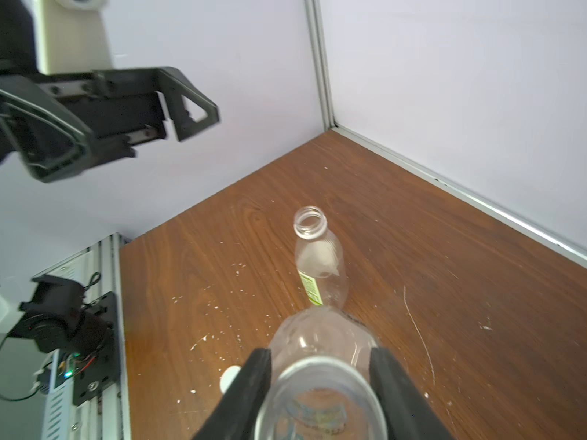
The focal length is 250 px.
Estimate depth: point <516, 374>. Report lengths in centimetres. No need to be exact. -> It's 31 cm away.
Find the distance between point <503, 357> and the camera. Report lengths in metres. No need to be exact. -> Estimated at 0.32 m.
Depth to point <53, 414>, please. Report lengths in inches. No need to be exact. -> The depth is 17 in.
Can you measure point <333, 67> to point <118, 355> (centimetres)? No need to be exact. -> About 79 cm apart.
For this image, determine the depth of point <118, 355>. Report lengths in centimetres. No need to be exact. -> I'd estimate 48 cm.
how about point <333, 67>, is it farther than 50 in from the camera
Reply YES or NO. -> NO
